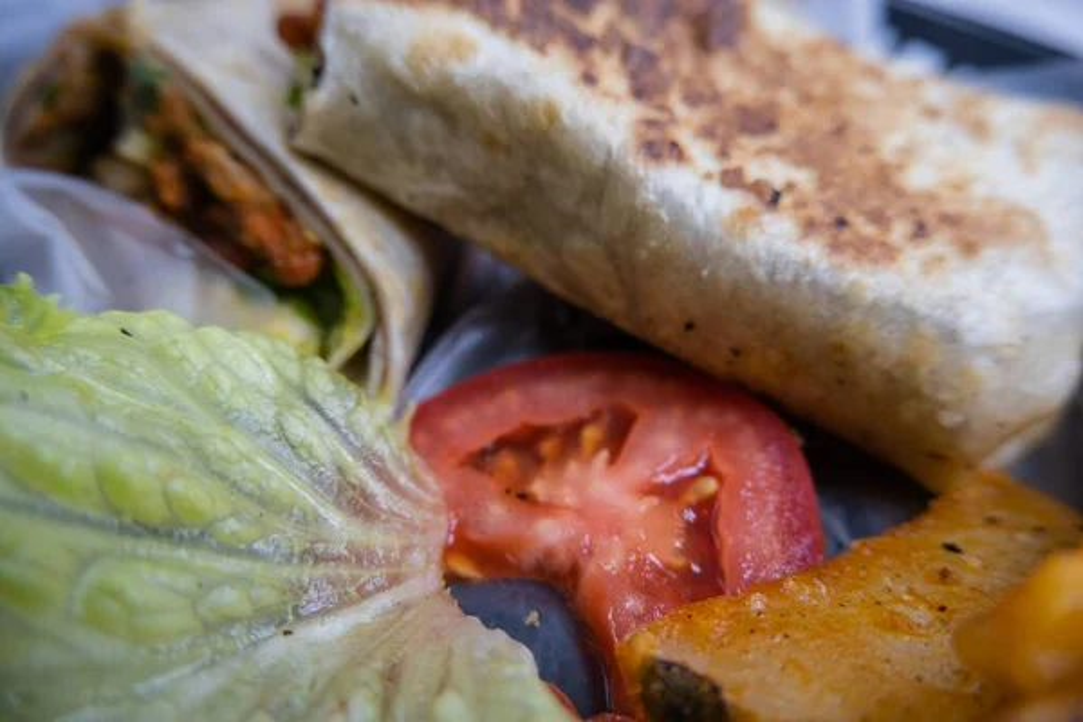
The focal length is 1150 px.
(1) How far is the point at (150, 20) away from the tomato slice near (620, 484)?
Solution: ~4.2 in.
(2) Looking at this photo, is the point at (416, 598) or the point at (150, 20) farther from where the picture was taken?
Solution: The point at (150, 20).
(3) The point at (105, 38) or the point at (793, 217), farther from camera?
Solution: The point at (105, 38).
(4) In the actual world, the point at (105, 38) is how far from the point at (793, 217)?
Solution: ~4.7 in.
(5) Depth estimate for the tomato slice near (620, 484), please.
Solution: ~6.6 in.
